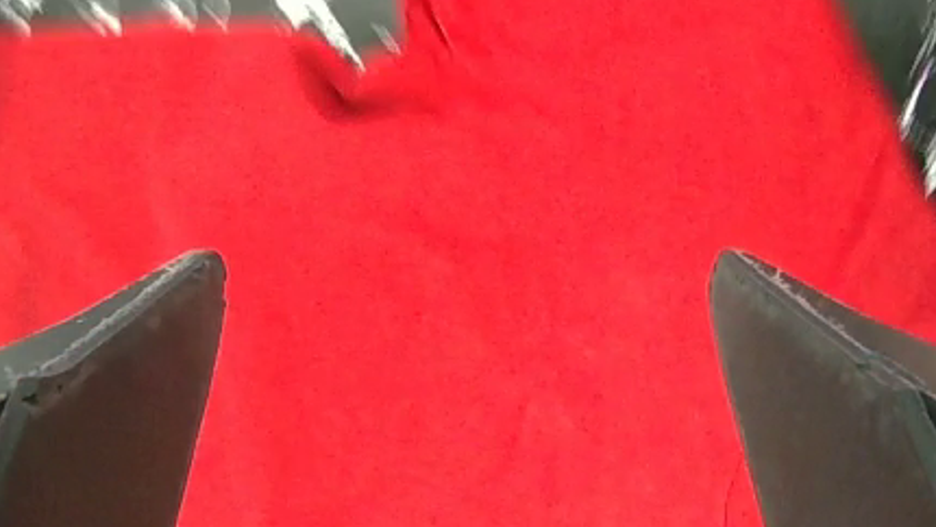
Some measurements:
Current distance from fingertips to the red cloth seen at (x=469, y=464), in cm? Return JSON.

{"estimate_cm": 29.3}

